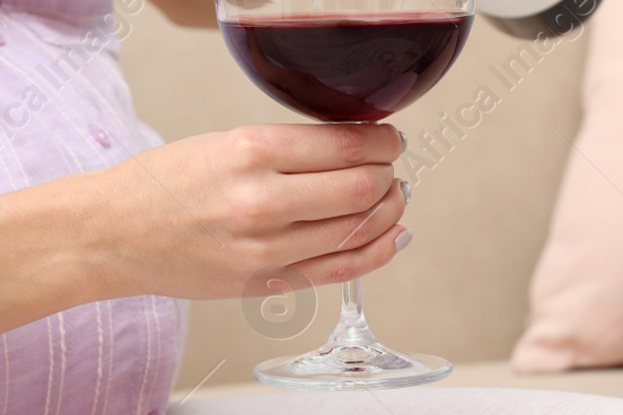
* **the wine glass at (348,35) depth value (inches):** 37.3
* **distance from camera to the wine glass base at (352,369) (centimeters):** 98.5
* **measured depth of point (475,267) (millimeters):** 1635
